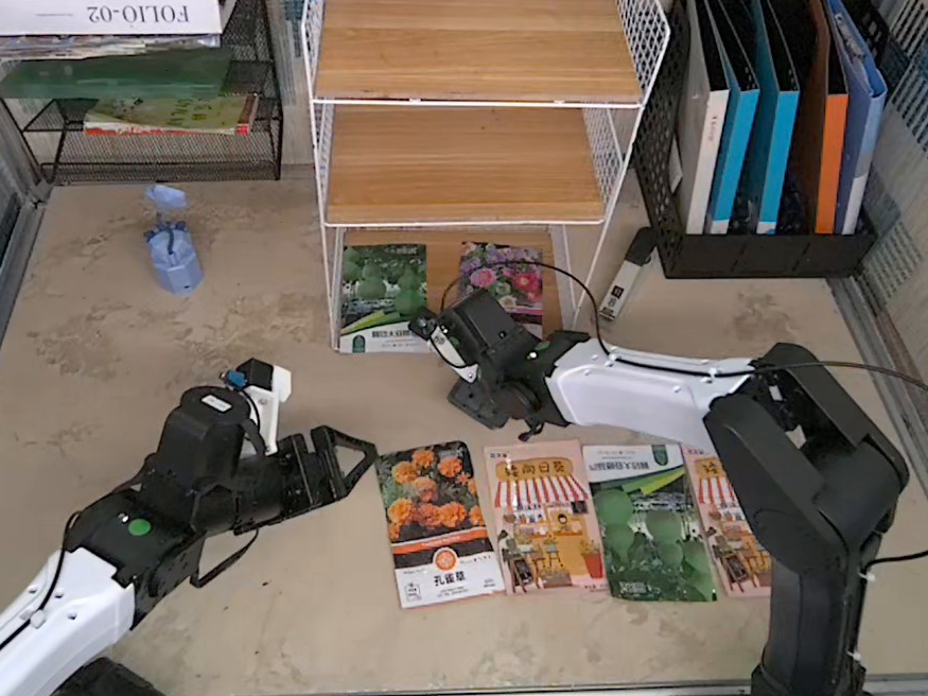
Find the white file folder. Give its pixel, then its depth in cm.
(707, 99), 88.4 cm
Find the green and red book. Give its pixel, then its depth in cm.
(233, 117), 102.2 cm
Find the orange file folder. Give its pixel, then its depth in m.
(830, 176), 0.988 m
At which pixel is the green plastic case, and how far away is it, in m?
(196, 76), 1.016 m
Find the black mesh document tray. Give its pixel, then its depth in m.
(62, 155), 1.143 m
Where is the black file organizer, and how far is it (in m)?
(756, 116), 0.903 m
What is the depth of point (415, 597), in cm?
83.7
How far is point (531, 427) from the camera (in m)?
0.783
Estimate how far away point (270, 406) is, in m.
0.752
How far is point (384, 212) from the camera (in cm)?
84.1
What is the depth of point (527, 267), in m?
1.100
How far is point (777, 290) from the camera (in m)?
1.085
